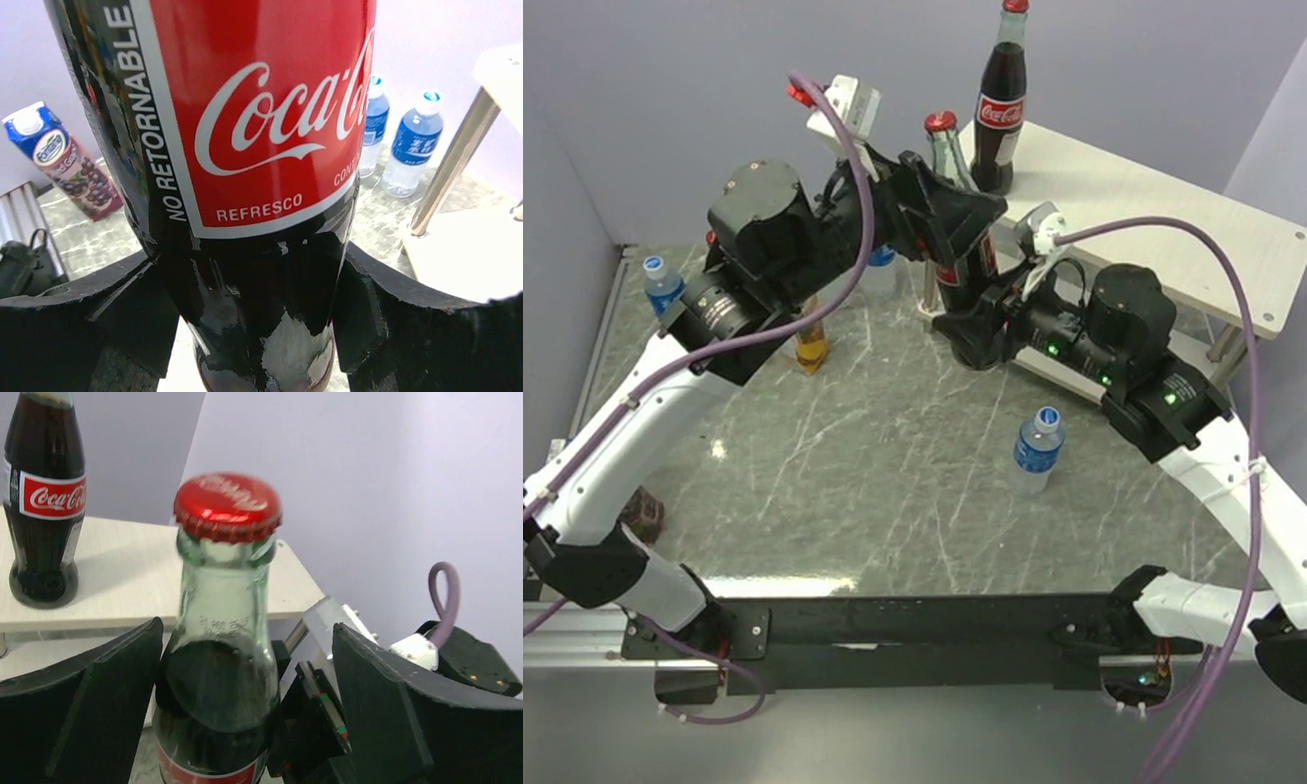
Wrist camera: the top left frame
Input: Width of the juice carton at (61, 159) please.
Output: 7.2 centimetres
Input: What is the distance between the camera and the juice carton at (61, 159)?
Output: 51.4 centimetres
